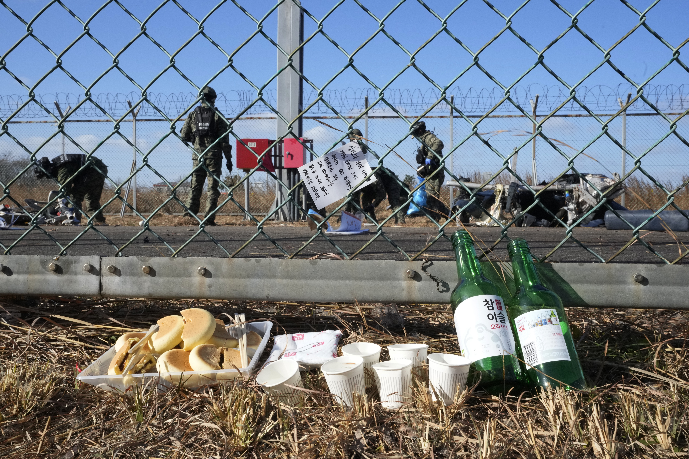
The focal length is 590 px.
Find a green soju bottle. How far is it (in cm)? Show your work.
Location: (483, 324)
Endpoints: (457, 232), (504, 393)
Size in the image = √((504 − 457)² + (393 − 232)²) = 168 px
True size ≈ 18.6 cm
Depth = focal length × true size ÷ size in the image = 590 × 18.6 ÷ 168 = 65.3 cm
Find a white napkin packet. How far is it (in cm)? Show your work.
Location: (306, 347)
Endpoints: (270, 351), (337, 345)
Size in the image = √((337 − 270)² + (351 − 345)²) = 67 px
True size ≈ 8.7 cm
Depth = focal length × true size ÷ size in the image = 590 × 8.7 ÷ 67 = 76.6 cm
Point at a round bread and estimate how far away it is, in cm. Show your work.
Location: (126, 358)
Endpoints: (110, 362), (154, 358)
Size in the image = √((154 − 110)² + (362 − 358)²) = 44 px
True size ≈ 5.3 cm
Depth = focal length × true size ÷ size in the image = 590 × 5.3 ÷ 44 = 71.1 cm
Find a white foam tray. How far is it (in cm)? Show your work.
Location: (170, 378)
Endpoints: (78, 379), (260, 356)
Size in the image = √((260 − 78)² + (379 − 356)²) = 183 px
True size ≈ 21.1 cm
Depth = focal length × true size ÷ size in the image = 590 × 21.1 ÷ 183 = 68.0 cm
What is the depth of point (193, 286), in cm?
73.5
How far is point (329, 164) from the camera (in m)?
0.71
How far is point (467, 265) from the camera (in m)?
0.71
